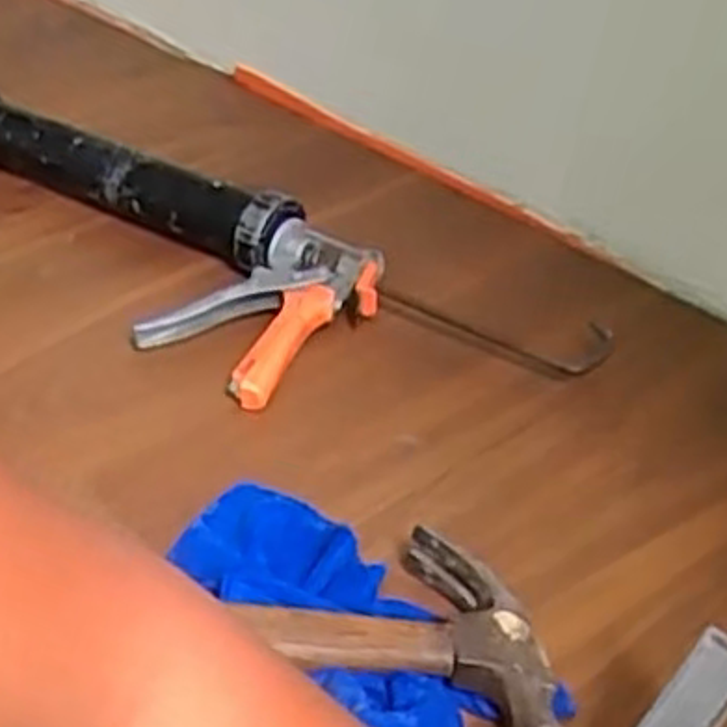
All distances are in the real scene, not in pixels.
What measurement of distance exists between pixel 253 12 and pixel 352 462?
0.744 m

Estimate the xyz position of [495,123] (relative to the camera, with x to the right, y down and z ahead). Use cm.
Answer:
(14.0, -25.5, 122.8)

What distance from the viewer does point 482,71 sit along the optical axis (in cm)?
112.7

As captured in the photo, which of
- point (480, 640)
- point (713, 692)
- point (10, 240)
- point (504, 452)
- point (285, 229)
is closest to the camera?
point (713, 692)

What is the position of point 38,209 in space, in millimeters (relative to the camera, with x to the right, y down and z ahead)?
(-285, -135, 964)

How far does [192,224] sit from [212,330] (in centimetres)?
12.0

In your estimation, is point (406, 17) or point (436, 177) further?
point (406, 17)

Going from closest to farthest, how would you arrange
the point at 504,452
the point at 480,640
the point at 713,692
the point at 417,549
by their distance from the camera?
the point at 713,692, the point at 480,640, the point at 417,549, the point at 504,452

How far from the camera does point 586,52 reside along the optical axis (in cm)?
106.9

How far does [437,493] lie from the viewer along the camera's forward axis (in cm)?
67.1

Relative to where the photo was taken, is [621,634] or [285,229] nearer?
[621,634]

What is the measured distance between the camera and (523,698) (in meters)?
0.518

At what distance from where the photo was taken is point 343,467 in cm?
68.8

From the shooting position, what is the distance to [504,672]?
0.530 meters

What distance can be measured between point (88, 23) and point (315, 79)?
306mm

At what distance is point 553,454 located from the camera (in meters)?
0.693

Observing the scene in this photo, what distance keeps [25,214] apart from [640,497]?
588 mm

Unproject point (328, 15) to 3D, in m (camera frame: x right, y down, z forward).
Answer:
(-0.036, -0.336, 1.110)

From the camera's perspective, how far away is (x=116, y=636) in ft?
0.907

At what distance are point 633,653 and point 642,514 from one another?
4.36 inches

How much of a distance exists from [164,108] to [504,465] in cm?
64.8

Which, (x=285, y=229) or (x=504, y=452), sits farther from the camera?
(x=285, y=229)

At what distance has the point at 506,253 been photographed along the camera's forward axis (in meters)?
0.895
